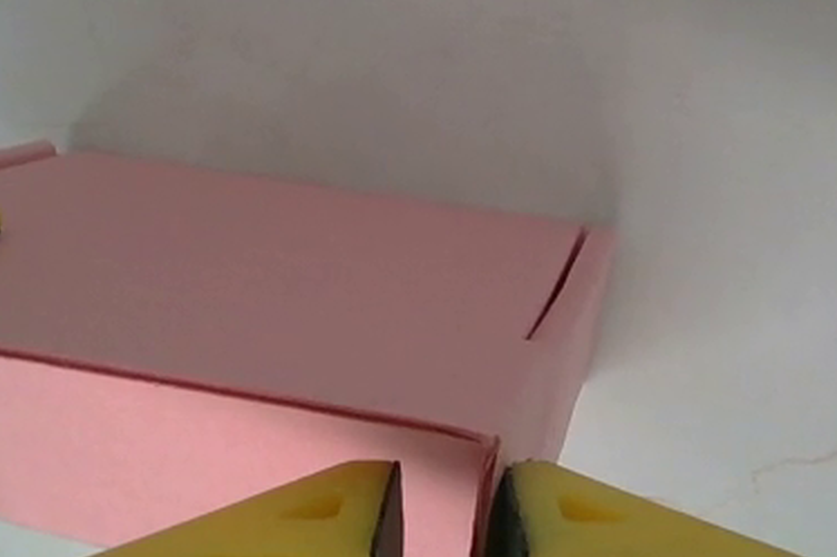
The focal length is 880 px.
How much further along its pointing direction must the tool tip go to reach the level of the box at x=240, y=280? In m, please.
Approx. 0.055 metres.
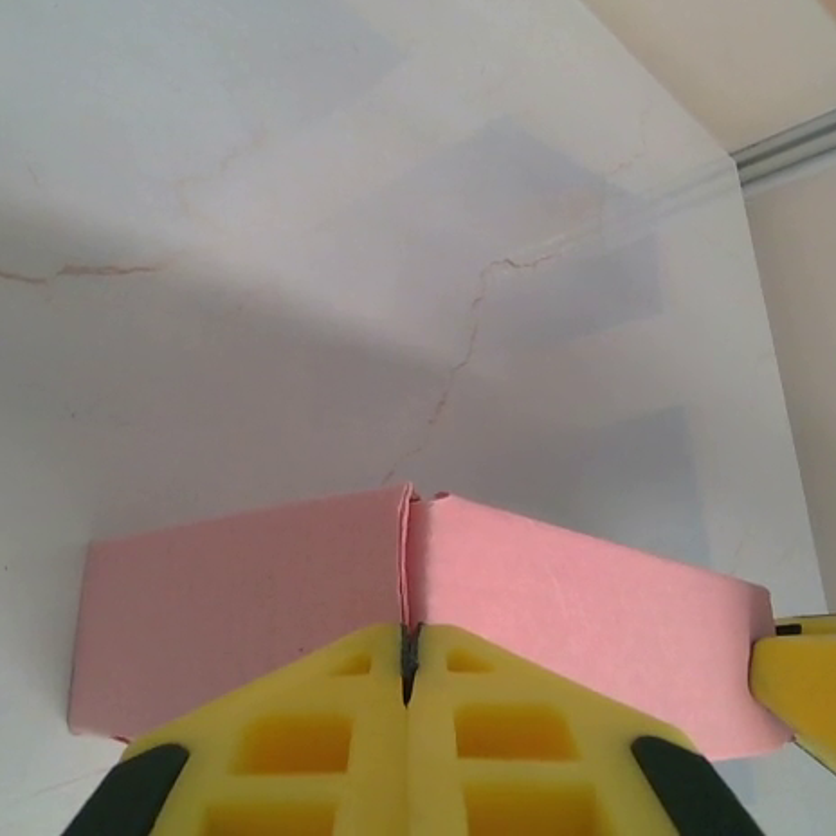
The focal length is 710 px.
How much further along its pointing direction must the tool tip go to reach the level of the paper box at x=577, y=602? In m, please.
Approx. 0.035 metres.
